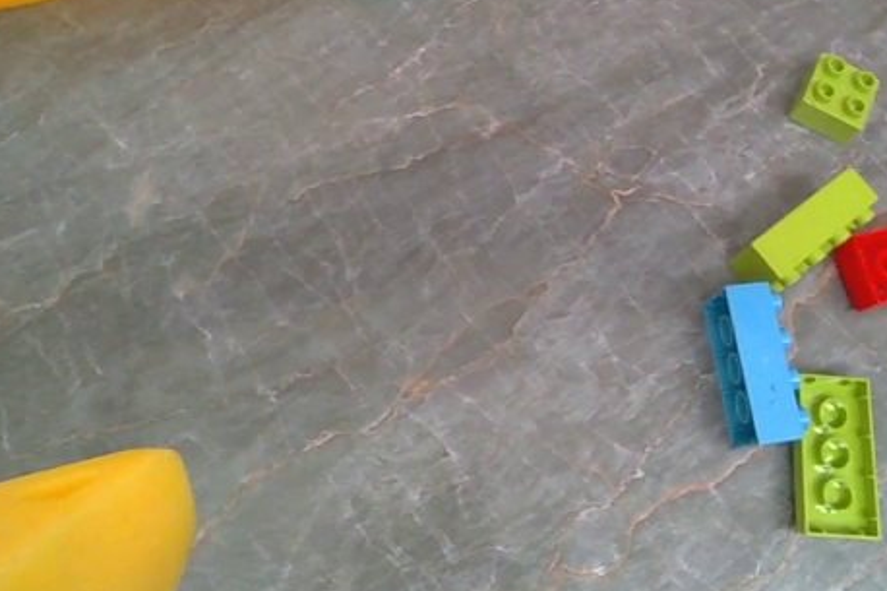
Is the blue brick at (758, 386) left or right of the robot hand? right
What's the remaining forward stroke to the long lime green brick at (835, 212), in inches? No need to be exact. 9
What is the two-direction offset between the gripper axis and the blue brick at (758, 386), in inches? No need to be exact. right by 3 / down by 5
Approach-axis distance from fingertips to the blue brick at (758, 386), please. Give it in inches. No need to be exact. 7
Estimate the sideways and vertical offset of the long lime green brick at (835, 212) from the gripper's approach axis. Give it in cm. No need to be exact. right by 12 / down by 8
